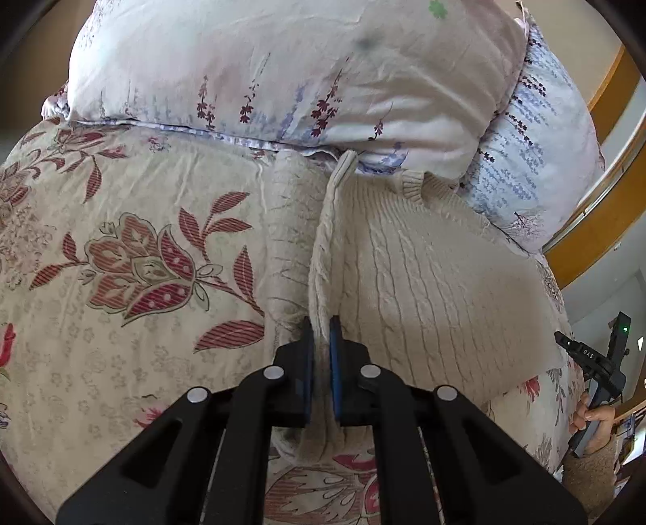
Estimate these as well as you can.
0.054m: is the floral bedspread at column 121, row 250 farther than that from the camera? yes
